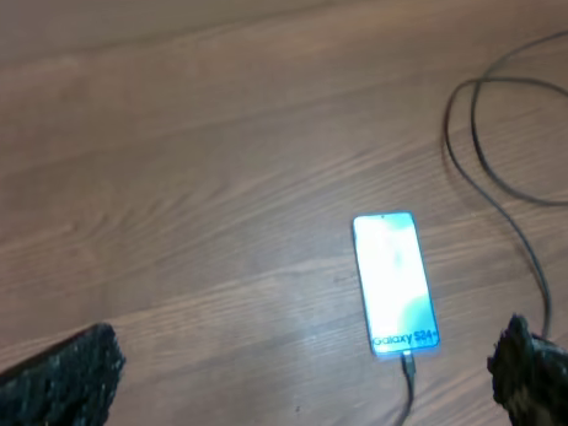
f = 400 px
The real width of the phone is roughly 0.07 m.
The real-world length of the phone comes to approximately 0.15 m.
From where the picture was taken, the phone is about 0.45 m away.
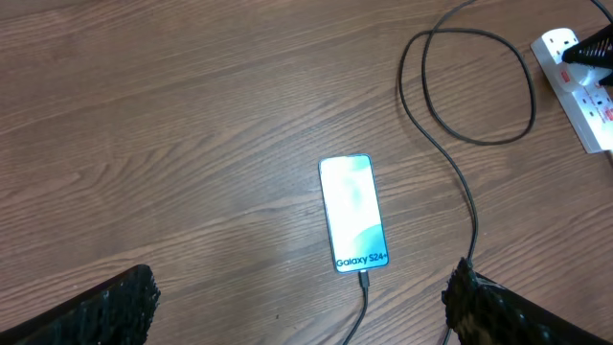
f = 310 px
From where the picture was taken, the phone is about 0.43 m away.
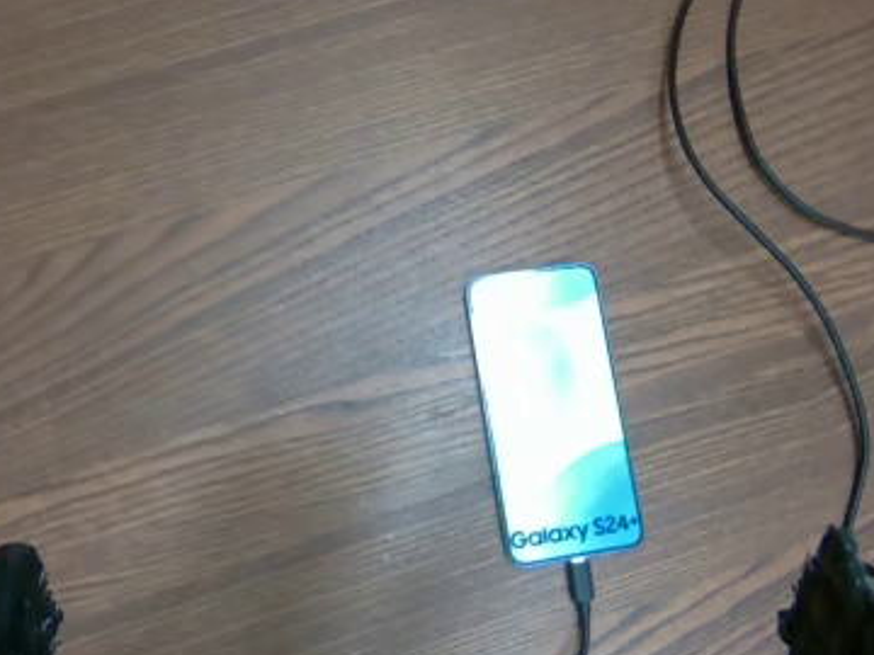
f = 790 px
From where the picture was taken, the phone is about 0.43 m away.
